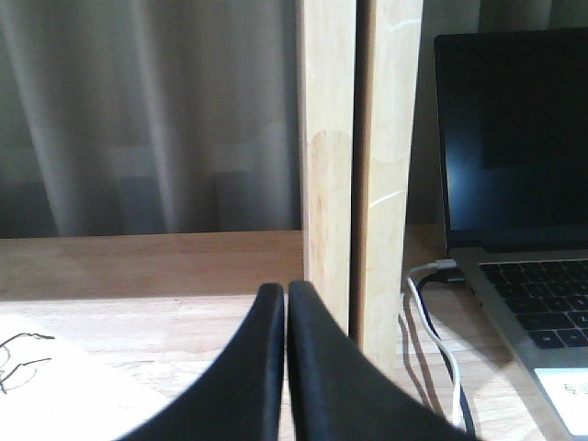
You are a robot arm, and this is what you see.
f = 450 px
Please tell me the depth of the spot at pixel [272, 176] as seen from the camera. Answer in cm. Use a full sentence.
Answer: The distance between the lens and the spot at pixel [272, 176] is 58.9 cm.
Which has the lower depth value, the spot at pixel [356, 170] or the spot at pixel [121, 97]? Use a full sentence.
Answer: Of the spot at pixel [356, 170] and the spot at pixel [121, 97], the lower depth value goes to the spot at pixel [356, 170].
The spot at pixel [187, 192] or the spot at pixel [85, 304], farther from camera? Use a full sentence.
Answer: Comparing the spot at pixel [85, 304] and the spot at pixel [187, 192], the more distant object is the spot at pixel [187, 192].
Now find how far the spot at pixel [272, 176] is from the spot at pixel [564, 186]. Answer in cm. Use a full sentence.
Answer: The distance of the spot at pixel [564, 186] from the spot at pixel [272, 176] is about 32.2 cm.
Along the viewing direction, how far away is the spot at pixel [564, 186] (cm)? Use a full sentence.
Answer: The distance between the lens and the spot at pixel [564, 186] is 45.4 cm.
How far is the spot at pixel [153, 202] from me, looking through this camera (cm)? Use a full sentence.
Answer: The distance between the lens and the spot at pixel [153, 202] is 60.3 cm.
